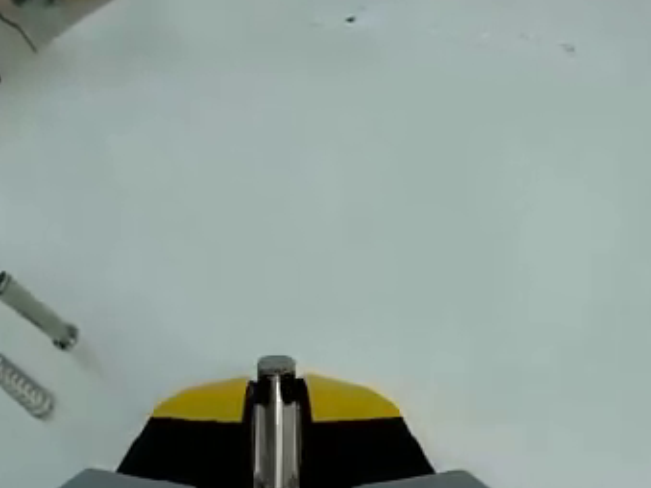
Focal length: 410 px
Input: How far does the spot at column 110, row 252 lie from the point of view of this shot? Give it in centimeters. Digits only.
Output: 21
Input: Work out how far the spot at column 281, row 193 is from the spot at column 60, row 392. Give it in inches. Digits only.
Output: 6
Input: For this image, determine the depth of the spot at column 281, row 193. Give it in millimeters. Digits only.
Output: 225
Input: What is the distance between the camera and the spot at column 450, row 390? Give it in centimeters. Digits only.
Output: 15
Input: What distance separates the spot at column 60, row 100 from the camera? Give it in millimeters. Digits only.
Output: 344
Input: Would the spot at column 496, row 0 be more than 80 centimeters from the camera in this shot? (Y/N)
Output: N
